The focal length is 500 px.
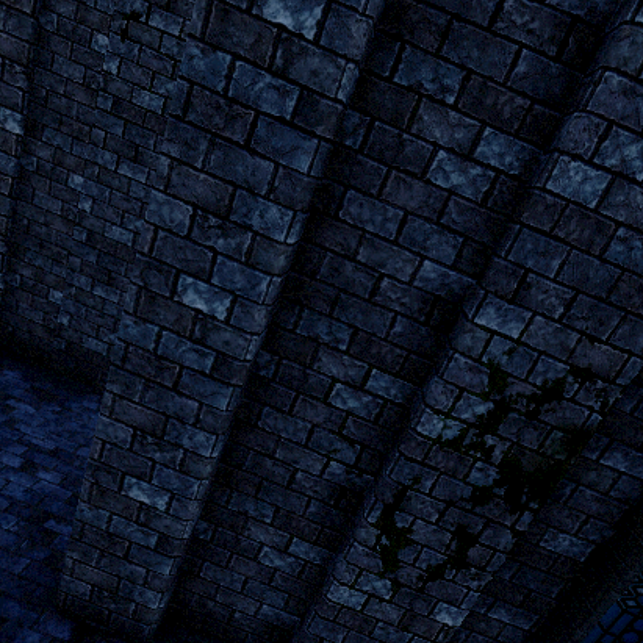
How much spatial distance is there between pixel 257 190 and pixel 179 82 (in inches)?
25.0

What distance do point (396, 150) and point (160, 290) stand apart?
1.56 m

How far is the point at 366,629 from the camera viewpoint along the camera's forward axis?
3430 mm

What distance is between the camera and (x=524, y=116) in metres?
2.83

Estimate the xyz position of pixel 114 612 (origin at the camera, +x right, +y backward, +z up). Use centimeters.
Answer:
(-164, -368, -231)

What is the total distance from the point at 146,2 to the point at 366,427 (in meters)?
5.16

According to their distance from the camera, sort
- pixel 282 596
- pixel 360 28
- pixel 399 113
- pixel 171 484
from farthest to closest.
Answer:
1. pixel 282 596
2. pixel 171 484
3. pixel 399 113
4. pixel 360 28

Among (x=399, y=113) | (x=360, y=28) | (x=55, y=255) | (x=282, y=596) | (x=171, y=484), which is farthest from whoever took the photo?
(x=55, y=255)

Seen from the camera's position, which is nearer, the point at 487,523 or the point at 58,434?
the point at 487,523

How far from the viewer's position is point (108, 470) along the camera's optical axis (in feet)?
11.0

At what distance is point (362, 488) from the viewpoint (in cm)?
348

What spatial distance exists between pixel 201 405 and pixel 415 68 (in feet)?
7.44

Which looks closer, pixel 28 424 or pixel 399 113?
pixel 399 113

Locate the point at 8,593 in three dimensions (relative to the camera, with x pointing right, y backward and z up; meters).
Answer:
(-2.51, -3.75, -2.19)

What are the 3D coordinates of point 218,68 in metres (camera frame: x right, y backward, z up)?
(-0.51, -2.69, 1.23)

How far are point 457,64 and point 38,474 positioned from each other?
5.20 metres

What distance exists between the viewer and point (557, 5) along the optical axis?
8.88ft

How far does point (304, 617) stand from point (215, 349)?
2.35 meters

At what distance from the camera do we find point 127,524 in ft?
11.3

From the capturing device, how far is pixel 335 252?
10.2ft

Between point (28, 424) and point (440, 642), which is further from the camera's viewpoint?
point (28, 424)

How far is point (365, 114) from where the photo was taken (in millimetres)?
2924

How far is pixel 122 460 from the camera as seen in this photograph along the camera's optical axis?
3326mm
